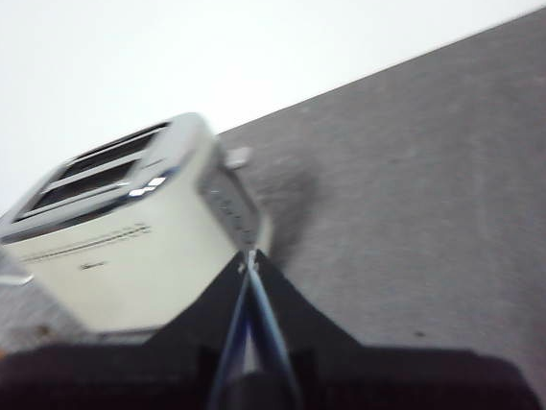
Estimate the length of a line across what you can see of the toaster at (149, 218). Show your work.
Physical size ≈ 23.7 cm
Edge pixels: (45, 289), (227, 167)
Apparent size = sqrt((227 - 45)^2 + (289 - 167)^2) = 219 px
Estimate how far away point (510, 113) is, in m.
0.501
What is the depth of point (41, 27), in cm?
80.7
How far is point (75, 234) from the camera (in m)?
0.399
